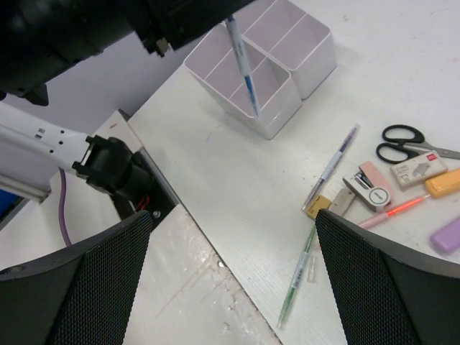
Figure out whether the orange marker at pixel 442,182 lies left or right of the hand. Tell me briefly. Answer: The orange marker at pixel 442,182? right.
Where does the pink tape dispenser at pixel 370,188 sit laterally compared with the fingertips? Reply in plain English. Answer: Roughly 0.172 m to the right for the pink tape dispenser at pixel 370,188.
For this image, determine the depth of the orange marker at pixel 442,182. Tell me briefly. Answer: 0.324 m.
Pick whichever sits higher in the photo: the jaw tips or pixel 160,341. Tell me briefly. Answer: The jaw tips are higher in the photo.
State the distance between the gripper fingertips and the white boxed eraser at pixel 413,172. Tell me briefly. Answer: Estimated at 0.293 m.
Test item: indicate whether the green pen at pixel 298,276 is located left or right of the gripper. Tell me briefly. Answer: Easy: right.
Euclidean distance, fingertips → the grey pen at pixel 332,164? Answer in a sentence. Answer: I estimate 0.296 m.
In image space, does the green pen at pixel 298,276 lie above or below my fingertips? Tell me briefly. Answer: In the shot, the green pen at pixel 298,276 is below the fingertips.
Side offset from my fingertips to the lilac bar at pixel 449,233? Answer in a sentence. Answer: It's 0.231 m to the right.
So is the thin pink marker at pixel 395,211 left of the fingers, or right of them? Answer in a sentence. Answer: I'd say right.
